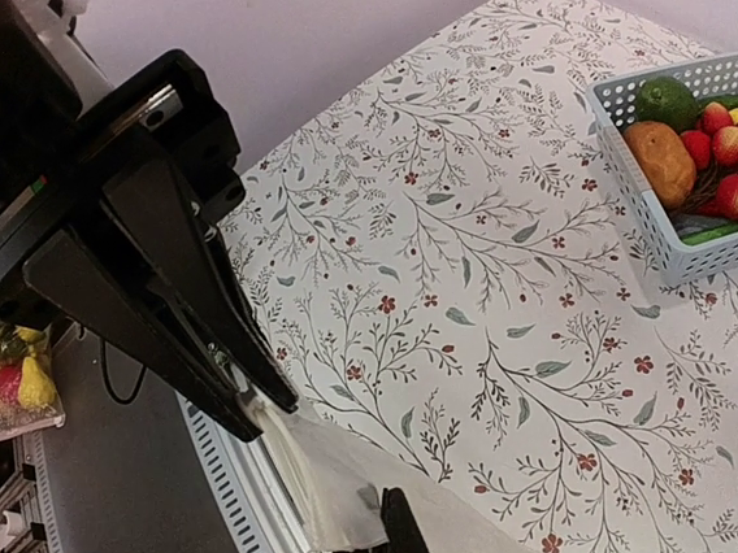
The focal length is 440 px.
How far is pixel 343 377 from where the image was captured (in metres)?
0.433

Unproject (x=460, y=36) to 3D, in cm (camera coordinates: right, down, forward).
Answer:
(14.5, -38.1, 62.4)

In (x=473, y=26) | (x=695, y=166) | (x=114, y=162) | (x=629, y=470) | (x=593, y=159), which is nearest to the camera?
(x=114, y=162)

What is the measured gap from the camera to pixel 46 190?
0.099 metres

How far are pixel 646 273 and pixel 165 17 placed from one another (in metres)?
0.652

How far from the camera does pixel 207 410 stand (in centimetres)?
11.0

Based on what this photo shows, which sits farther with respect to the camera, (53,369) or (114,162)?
(53,369)

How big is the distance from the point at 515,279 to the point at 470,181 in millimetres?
136

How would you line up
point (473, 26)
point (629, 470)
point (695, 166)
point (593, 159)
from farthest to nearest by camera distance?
point (473, 26), point (593, 159), point (695, 166), point (629, 470)

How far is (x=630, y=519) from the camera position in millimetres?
271

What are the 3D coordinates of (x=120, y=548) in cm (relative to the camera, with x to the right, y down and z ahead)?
(-31.9, 34.7, 43.1)

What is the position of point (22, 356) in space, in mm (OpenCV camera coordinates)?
(-591, 135, 588)

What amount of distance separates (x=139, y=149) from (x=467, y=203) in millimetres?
408

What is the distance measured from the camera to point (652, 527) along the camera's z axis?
25.9 centimetres

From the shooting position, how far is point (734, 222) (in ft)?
0.977

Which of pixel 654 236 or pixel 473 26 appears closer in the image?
pixel 654 236

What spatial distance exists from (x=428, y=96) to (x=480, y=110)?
0.288 ft

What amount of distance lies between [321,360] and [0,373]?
0.611 meters

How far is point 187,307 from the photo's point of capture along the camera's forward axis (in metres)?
0.107

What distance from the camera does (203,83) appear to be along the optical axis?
0.119 metres

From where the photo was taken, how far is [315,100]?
0.697m

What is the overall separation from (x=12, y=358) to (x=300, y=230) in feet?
1.851
